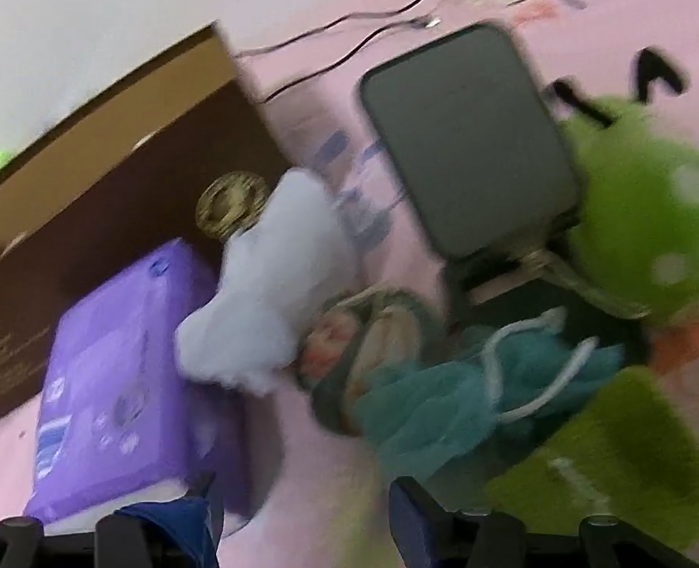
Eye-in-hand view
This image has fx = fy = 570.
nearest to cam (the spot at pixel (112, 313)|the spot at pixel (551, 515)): the spot at pixel (551, 515)
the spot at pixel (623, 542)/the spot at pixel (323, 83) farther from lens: the spot at pixel (323, 83)
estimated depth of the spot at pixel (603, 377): 175 mm
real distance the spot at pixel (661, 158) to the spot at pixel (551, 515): 130 mm
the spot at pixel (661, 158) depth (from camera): 184 mm
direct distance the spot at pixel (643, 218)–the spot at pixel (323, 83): 410 mm
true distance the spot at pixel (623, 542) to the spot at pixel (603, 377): 108 mm
